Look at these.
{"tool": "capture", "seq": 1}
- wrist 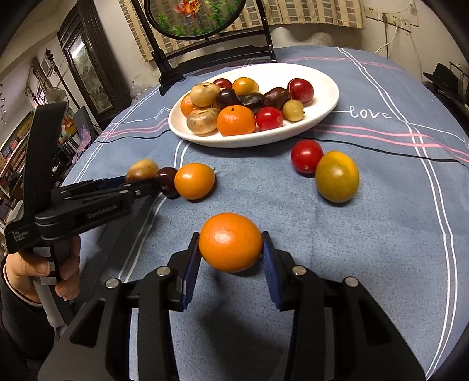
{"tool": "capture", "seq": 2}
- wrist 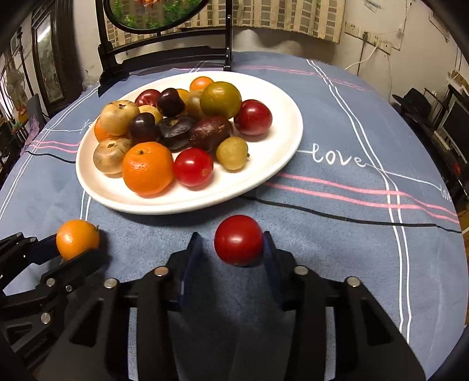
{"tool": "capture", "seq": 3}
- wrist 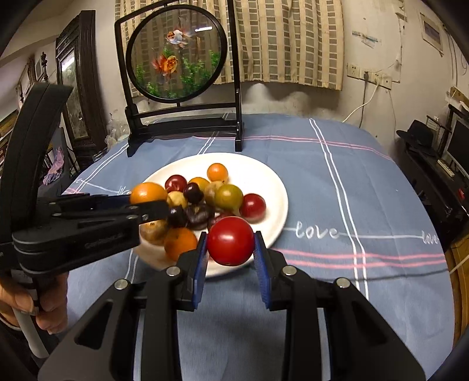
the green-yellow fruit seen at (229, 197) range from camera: 0.23 m
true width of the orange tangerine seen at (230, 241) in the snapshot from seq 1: 0.04 m
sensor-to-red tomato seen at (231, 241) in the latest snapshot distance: 0.10 m
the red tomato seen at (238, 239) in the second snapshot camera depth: 0.10 m
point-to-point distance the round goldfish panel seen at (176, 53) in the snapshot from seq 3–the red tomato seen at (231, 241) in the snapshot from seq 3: 0.49 m
